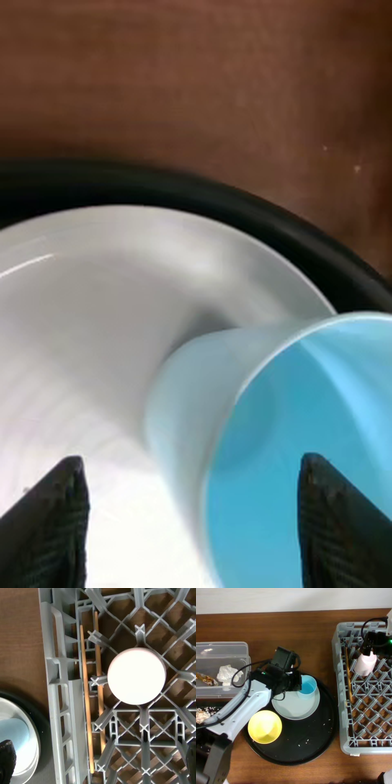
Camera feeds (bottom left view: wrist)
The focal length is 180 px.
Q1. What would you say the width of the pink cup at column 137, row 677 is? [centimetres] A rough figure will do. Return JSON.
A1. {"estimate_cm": 6}

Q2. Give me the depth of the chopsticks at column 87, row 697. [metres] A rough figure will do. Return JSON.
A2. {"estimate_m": 0.28}

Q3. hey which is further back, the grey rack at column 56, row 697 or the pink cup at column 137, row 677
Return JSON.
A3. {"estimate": "grey rack"}

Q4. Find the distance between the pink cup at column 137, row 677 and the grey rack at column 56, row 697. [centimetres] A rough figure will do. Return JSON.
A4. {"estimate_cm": 10}

